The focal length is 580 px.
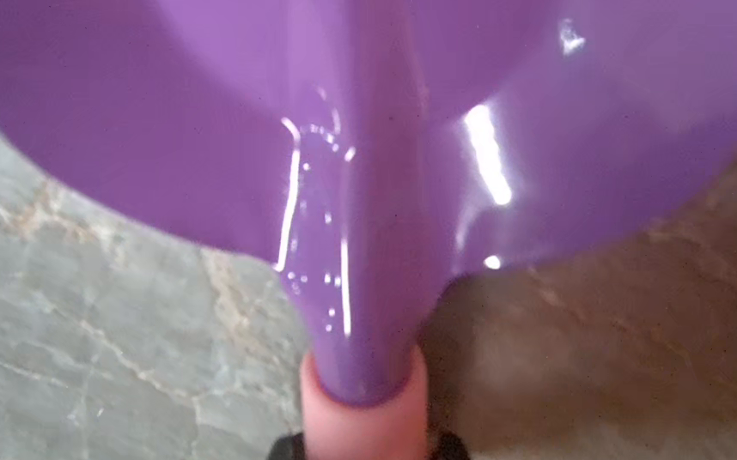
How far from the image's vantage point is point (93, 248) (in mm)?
87

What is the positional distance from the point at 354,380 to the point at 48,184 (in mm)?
49

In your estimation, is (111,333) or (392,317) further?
(111,333)

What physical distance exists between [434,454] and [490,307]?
0.100 feet

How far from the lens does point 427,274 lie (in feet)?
0.245

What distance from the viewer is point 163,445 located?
11.4cm

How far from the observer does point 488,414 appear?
3.94 inches

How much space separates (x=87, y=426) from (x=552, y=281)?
88 millimetres

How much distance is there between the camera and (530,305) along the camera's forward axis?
0.279ft

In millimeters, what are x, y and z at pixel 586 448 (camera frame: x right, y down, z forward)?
(36, 33, 103)

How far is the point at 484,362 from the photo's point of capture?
9.3cm

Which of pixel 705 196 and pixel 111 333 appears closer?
pixel 705 196

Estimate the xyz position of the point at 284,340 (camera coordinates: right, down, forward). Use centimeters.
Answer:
(-1.3, 1.6, 9.4)

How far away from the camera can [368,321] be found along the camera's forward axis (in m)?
0.074

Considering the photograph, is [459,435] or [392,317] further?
[459,435]

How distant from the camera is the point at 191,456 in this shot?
11.5cm

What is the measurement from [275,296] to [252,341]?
0.010 meters

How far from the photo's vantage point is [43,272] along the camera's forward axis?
9.1 cm

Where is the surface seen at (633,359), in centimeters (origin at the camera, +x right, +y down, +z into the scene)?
(3.9, 1.7, 8.9)

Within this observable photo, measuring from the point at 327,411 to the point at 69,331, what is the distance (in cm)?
4.8

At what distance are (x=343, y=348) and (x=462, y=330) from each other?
0.022 meters
